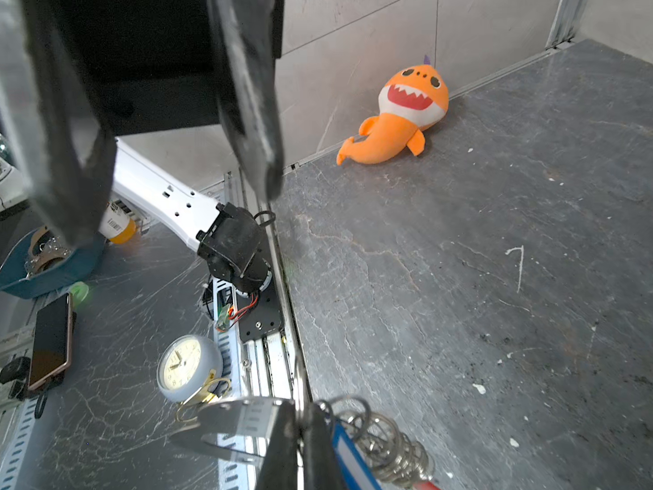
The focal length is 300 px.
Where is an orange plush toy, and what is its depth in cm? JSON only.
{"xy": [415, 93], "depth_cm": 53.5}
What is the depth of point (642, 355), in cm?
31.2
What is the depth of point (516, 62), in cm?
69.5
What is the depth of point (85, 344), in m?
0.558
